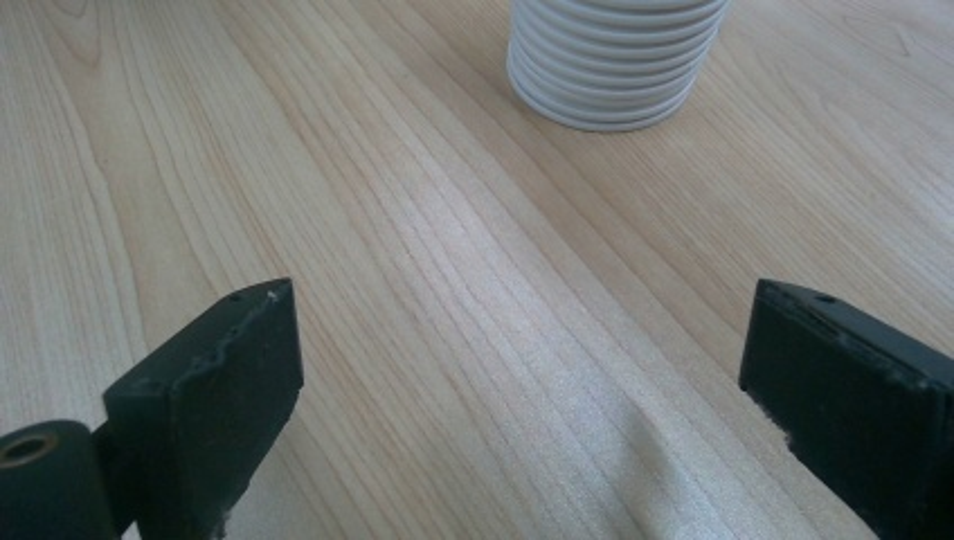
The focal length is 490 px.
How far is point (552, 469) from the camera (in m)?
0.123
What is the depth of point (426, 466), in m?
0.124
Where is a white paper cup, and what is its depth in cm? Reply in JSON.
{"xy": [604, 55], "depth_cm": 15.2}
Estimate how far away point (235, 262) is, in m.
0.154
